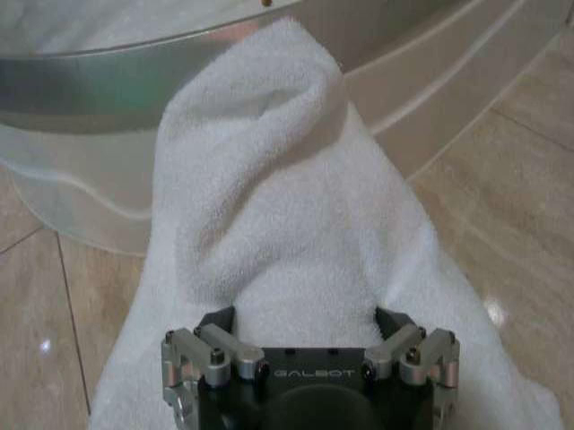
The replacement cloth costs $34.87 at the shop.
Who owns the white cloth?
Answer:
I can't tell from the photo who owns it.
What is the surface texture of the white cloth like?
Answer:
soft and fuzzy, like terry
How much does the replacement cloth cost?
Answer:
$34.87
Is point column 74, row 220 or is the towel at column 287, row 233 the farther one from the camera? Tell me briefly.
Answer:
I'd go with point column 74, row 220.
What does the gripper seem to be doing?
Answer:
handling a white towel
